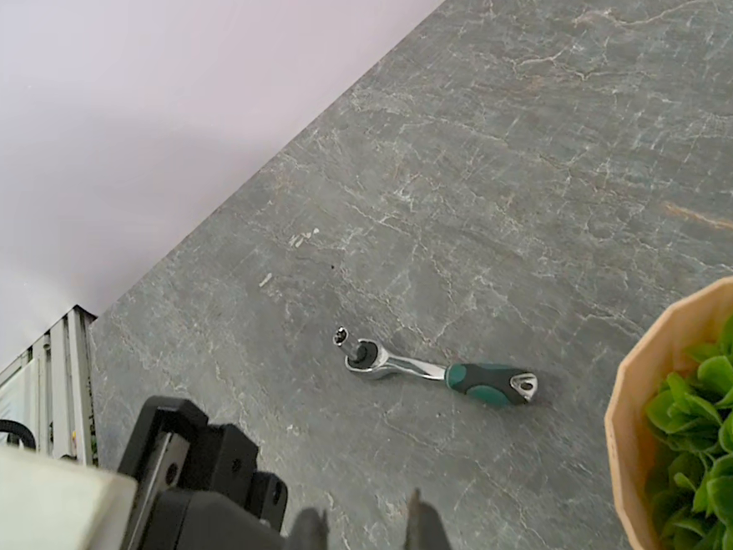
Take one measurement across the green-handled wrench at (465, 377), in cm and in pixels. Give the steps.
True size ≈ 14.7 cm
Endpoints: (340, 349), (534, 393)
Size in pixels = √((534 - 340)² + (393 - 349)²) = 199 px
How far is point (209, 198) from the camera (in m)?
0.72
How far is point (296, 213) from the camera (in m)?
0.61
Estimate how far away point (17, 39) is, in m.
0.56
